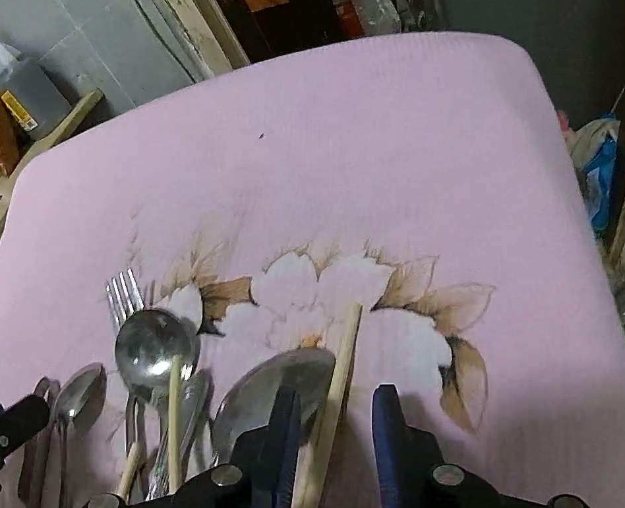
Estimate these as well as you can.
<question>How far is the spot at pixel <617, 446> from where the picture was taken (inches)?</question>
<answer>3.4 inches, roughly.</answer>
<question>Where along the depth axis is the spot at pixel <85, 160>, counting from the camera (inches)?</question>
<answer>It's roughly 12.5 inches from the lens.</answer>
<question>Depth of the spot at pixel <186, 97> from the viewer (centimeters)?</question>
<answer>Roughly 30.1 centimeters.</answer>
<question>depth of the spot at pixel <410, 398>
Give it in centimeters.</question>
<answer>About 12.4 centimeters from the camera.</answer>
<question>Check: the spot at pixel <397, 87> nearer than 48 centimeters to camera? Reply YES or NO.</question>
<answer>YES</answer>
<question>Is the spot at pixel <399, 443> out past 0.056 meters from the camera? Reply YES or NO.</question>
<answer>YES</answer>
